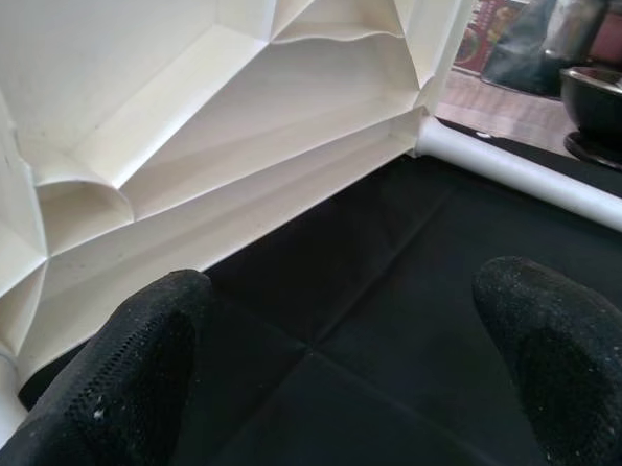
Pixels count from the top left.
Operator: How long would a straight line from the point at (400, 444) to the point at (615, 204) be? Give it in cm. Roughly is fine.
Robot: Approximately 32 cm
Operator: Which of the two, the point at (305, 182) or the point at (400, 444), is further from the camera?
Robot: The point at (305, 182)
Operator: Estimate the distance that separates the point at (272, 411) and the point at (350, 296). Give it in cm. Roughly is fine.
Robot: Approximately 10 cm
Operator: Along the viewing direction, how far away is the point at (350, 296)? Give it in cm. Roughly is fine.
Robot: Approximately 29 cm
